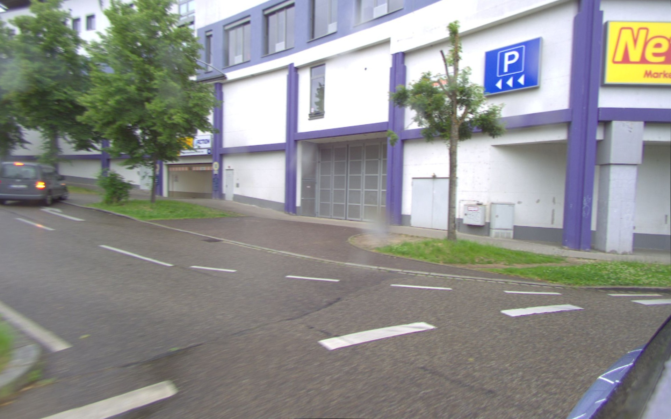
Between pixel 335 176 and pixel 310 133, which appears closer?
pixel 310 133

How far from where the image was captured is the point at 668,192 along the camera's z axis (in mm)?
12812

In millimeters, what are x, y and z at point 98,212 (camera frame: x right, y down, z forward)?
(-9810, 274, 14600)

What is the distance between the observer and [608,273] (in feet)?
24.3

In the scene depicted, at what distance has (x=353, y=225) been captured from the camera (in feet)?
46.5

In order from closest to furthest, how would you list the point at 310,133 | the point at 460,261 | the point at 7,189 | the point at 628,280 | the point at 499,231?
1. the point at 628,280
2. the point at 460,261
3. the point at 499,231
4. the point at 7,189
5. the point at 310,133

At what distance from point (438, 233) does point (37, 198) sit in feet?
54.9

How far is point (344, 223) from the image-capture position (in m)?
15.4

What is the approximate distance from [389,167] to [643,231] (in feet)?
32.3

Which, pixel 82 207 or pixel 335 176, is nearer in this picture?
pixel 82 207

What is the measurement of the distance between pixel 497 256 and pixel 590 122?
5.67 meters

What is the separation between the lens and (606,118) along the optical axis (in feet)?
36.0

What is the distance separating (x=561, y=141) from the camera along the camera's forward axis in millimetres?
12942

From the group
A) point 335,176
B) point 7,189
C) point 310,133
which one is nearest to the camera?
point 7,189

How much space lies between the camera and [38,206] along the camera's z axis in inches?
570

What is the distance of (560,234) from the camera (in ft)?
43.0

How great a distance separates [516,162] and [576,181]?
240 centimetres

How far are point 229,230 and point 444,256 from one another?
7.11 metres

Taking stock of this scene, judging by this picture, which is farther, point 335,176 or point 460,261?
point 335,176

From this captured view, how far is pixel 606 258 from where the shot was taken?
31.3 ft

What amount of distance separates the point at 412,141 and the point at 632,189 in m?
7.84

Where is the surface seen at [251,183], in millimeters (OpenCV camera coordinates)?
(-5247, -1434, 22988)

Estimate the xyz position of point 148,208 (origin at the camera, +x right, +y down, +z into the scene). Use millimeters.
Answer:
(-8402, 141, 15979)
